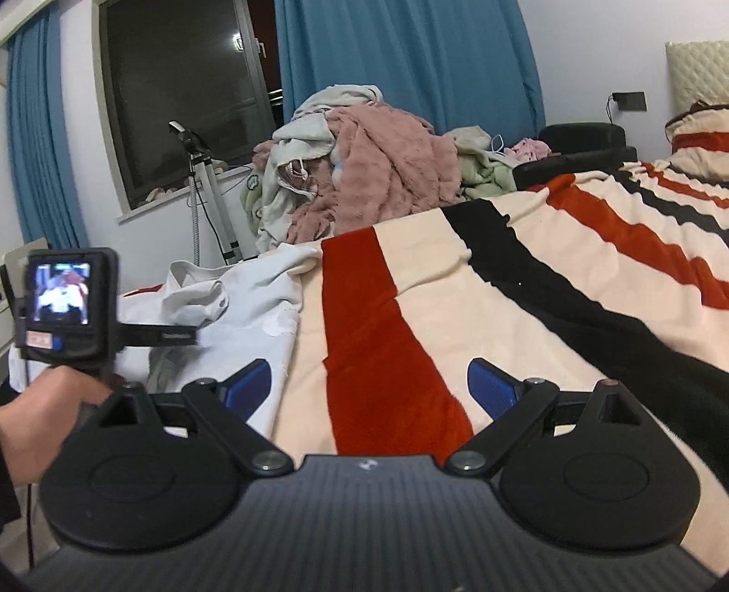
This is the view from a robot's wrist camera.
### 33 centimetres — is the spot at x=546, y=222 closer than that to the camera? Return a boolean.
false

### Report the depth value at the spot at x=366, y=65. No need to be exact. Write numbers in words.
one hundred forty centimetres

### Please tell me the depth of the spot at x=626, y=111 as seen from the camera. No need to be exact. Write numbers in words.
one hundred six centimetres

### ok so the spot at x=441, y=412 and the spot at x=136, y=204, which one is further away from the camera in this shot
the spot at x=136, y=204

### What's the 3D distance the spot at x=441, y=412 to the spot at x=366, y=65? No need to be exact. Write numbers in words.
one hundred sixty-five centimetres

### How far does the spot at x=298, y=135 lie from the point of view of this shot? No need to be exact. Write numbers in words.
one hundred ten centimetres

